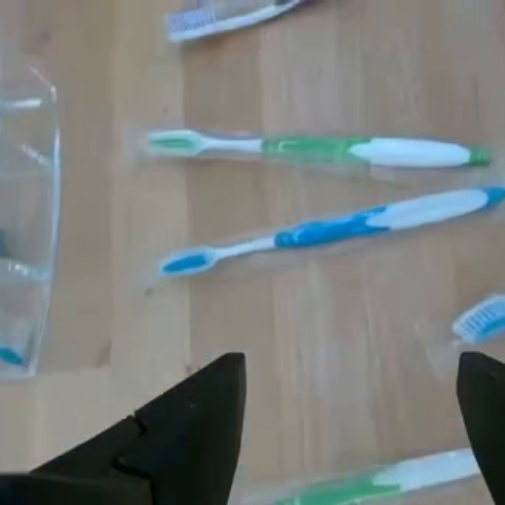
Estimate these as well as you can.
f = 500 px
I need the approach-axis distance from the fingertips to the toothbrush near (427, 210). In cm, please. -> 14.8 centimetres
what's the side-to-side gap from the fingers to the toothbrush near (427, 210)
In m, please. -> Right: 0.051 metres
